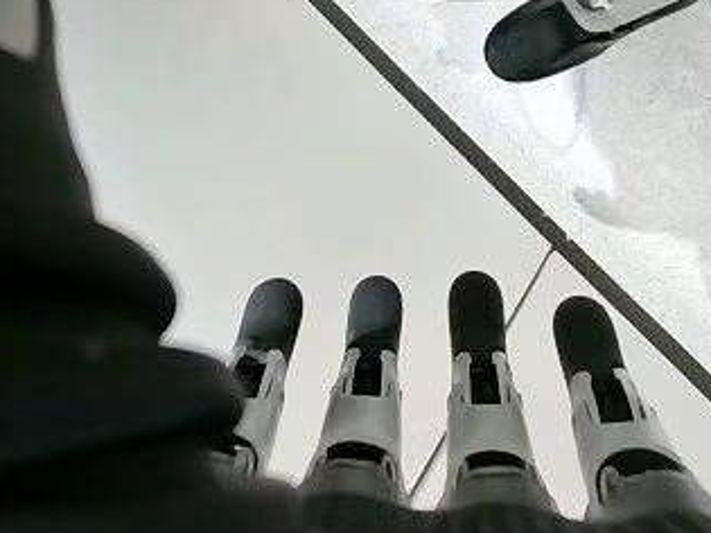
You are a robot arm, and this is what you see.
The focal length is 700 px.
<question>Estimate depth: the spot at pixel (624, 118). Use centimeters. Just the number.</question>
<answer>61.2</answer>
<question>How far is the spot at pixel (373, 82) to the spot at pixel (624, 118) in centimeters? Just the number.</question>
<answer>23.0</answer>
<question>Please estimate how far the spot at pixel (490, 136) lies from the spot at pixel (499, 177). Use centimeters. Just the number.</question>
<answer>4.1</answer>
